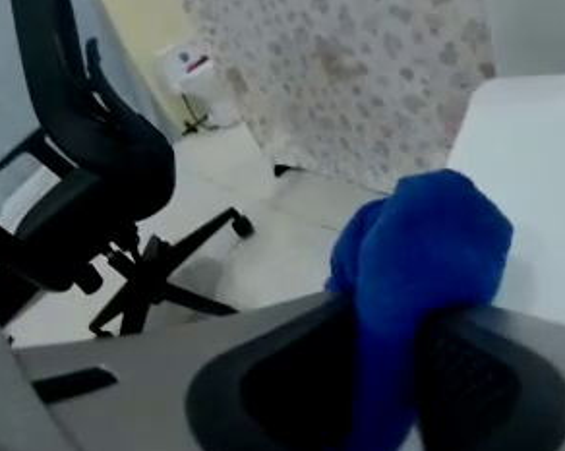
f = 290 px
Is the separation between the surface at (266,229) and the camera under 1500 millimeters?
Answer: yes
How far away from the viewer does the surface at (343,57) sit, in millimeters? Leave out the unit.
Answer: 569
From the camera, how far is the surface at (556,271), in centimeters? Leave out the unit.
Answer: 9.3
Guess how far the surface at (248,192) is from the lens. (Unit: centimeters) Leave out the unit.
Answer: 117.8
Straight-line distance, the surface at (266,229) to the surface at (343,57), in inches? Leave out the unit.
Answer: 22.7
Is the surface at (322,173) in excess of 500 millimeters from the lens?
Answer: yes
